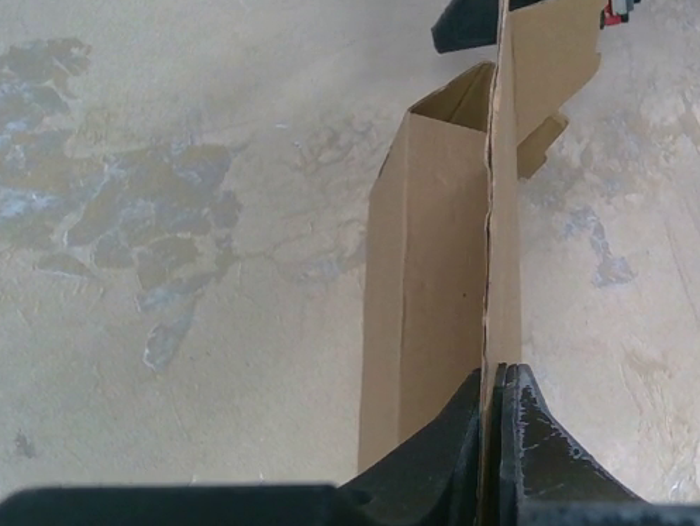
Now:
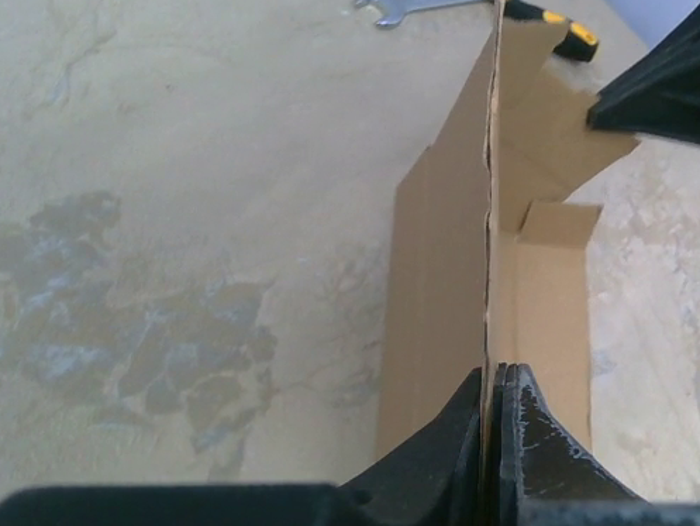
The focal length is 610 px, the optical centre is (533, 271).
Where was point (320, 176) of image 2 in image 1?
[311, 40]
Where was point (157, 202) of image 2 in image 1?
[129, 54]
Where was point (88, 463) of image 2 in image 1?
[30, 306]
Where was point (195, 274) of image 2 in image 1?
[161, 130]
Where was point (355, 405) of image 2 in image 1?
[320, 282]
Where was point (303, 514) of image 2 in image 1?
on the gripper
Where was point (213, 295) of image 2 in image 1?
[178, 154]
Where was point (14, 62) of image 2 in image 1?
out of view
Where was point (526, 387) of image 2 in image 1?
on the gripper
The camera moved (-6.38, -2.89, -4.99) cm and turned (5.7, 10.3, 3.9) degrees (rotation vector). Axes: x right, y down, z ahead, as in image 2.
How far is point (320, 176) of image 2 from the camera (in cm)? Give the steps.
Match in image 1: (311, 40)
Lens distortion: small
With the camera's turn undone = (311, 40) rotated by (-5.7, -10.3, -3.9) degrees = (172, 110)
Shift in x = 172 - 320 = -148 px
Pixels from centre = 172 - 533 = -361 px
Depth = (focal length * move right - pixels from centre * move ahead) / shift = (610 * (-6.38) - (-361) * (-4.99)) / (-148) = (-3891.8 - 1801.39) / (-148) = -5693.19 / (-148) = 38.5 cm
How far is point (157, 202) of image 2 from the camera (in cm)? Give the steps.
Match in image 1: (129, 54)
Lens distortion: small
With the camera's turn undone = (129, 54) rotated by (-5.7, -10.3, -3.9) degrees = (-50, 128)
Shift in x = -50 - 157 = -207 px
Pixels from centre = -50 - 533 = -583 px
Depth = (focal length * move right - pixels from centre * move ahead) / shift = (610 * (-6.38) - (-583) * (-4.99)) / (-207) = (-3891.8 - 2909.17) / (-207) = -6800.97 / (-207) = 32.9 cm
